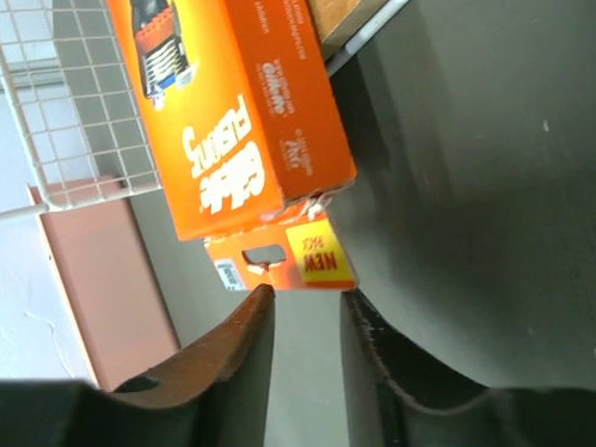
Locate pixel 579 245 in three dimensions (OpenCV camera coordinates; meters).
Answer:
(0.057, 0.004, 0.092)

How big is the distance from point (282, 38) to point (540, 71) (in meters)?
0.06

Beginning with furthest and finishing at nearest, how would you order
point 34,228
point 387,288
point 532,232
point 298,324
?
point 34,228 > point 298,324 > point 387,288 > point 532,232

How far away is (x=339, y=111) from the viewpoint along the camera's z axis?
0.15 meters

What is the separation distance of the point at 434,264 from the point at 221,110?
0.07 meters

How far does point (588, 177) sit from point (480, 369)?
0.06 m

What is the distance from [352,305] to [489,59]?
66 mm

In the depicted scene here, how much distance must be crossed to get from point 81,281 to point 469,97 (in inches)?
16.92

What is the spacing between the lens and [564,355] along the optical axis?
102 mm

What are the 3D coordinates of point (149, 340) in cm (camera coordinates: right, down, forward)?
(-14.8, 11.6, 47.2)

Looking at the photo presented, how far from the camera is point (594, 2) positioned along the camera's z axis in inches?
3.05

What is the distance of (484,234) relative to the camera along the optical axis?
0.11 m

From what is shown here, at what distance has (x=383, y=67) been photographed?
12.5 cm

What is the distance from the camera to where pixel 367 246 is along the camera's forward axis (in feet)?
0.51

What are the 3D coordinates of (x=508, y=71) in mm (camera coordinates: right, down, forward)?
(43, -31, 94)

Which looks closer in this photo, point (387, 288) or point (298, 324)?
point (387, 288)

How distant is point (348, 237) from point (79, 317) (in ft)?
1.19

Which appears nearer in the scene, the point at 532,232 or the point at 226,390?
the point at 226,390

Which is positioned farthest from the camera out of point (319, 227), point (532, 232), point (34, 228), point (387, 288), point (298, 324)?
point (34, 228)

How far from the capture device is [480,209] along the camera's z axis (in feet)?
0.36

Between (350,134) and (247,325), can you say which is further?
(350,134)

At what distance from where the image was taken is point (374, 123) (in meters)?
0.14

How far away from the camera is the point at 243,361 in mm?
86
